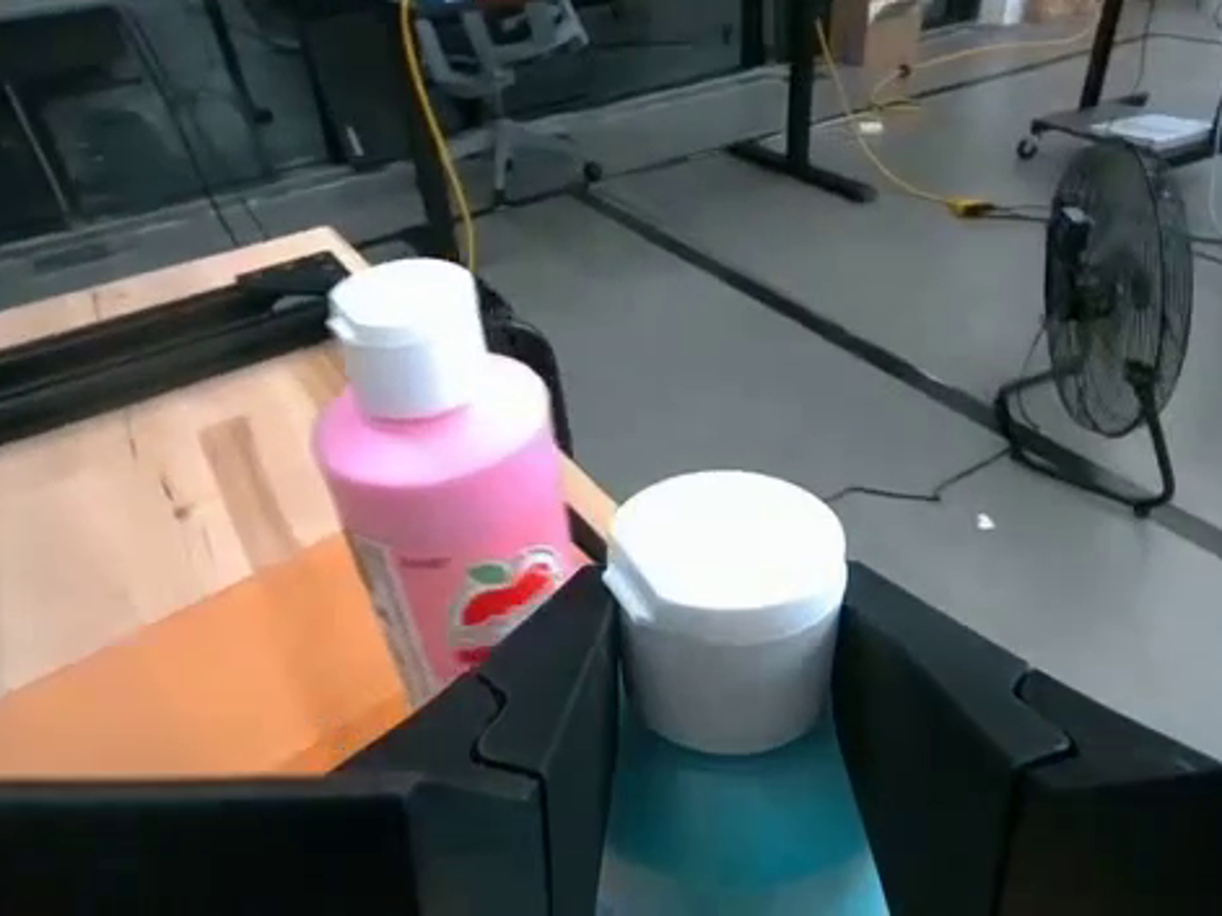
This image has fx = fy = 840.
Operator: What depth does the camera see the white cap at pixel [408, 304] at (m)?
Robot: 0.159
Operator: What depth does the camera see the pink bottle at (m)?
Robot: 0.164
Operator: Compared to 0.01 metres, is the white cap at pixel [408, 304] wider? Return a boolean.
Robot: true
